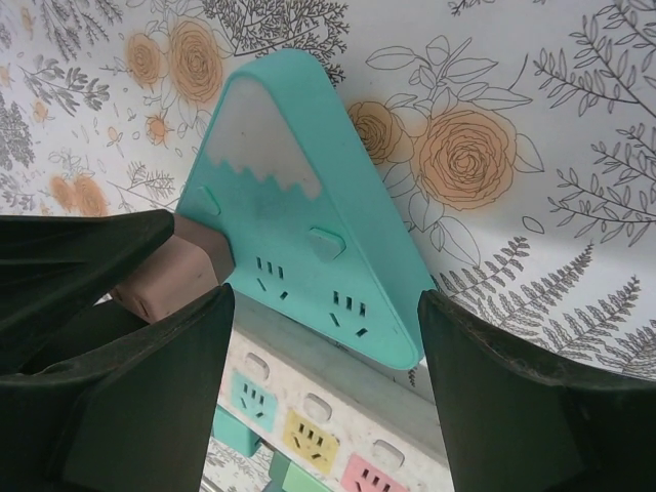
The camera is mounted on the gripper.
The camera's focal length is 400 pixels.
Operator: By what amount is point (260, 30) deeper than point (167, 370)? Don't use digits.
Robot: Ninety-four millimetres
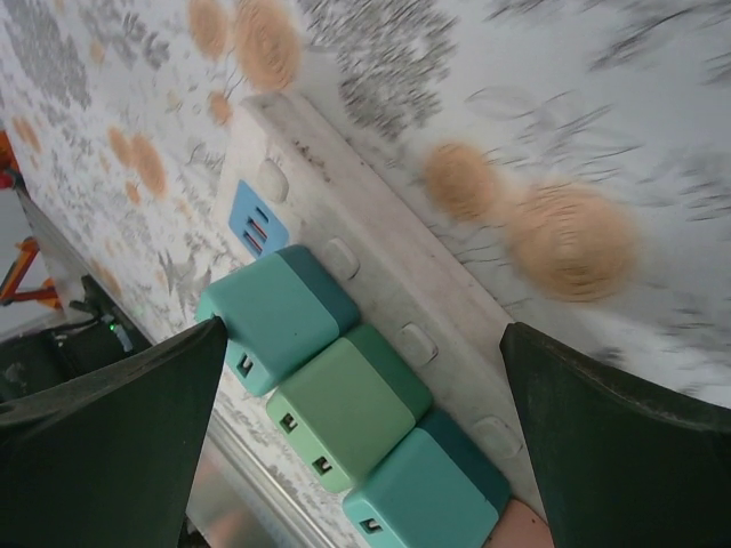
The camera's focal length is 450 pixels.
Operator: By what amount is point (246, 262) deeper than point (467, 144)? Don't use digits.
Robot: One hundred thirty-six millimetres
